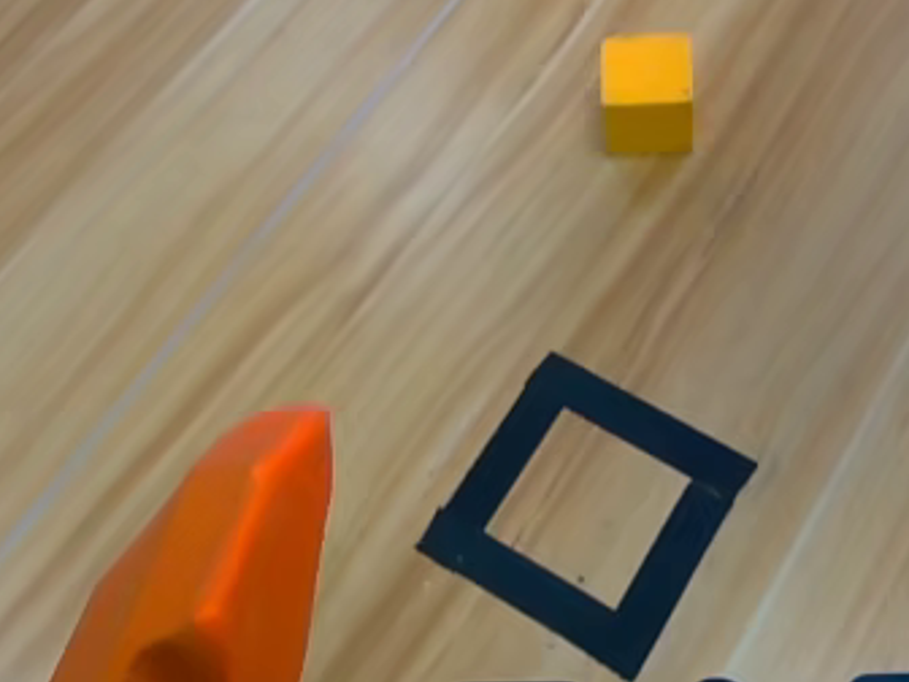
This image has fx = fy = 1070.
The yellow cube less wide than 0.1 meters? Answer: Yep.
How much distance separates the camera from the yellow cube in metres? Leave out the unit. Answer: 0.469
